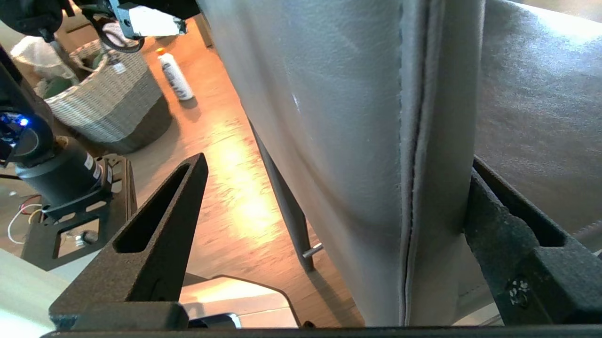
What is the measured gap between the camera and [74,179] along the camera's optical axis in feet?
1.380

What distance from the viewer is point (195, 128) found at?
1362 millimetres

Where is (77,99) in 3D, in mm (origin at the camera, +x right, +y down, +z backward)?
(-780, -252, -1051)

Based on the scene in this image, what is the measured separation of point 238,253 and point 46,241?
51.6 cm

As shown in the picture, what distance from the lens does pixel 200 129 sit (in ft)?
4.422

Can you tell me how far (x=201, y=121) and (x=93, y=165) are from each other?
0.971 metres

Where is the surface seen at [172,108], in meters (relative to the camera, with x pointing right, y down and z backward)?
(-0.646, -0.318, -1.530)

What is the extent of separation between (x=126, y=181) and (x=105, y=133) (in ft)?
2.841

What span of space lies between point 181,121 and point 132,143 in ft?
0.775

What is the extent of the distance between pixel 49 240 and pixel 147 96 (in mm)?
1044

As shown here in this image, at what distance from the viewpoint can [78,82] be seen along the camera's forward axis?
1.168m

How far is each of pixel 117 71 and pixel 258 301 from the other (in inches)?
41.26

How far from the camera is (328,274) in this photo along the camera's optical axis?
775 millimetres

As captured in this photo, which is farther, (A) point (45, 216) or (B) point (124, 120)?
(B) point (124, 120)

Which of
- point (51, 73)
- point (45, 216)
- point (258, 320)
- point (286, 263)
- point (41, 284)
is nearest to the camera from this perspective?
point (41, 284)

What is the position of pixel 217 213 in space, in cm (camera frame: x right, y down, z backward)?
(-27.1, 13.7, -98.8)

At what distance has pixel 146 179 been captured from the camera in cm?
118.7

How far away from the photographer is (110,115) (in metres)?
1.156

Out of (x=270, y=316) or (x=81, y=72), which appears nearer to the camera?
(x=270, y=316)

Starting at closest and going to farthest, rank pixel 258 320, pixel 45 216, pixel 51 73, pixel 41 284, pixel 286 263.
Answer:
pixel 41 284
pixel 45 216
pixel 258 320
pixel 286 263
pixel 51 73

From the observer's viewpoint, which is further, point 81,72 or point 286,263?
point 81,72

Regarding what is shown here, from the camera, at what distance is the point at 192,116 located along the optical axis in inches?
56.56

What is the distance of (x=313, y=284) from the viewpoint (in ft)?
2.508
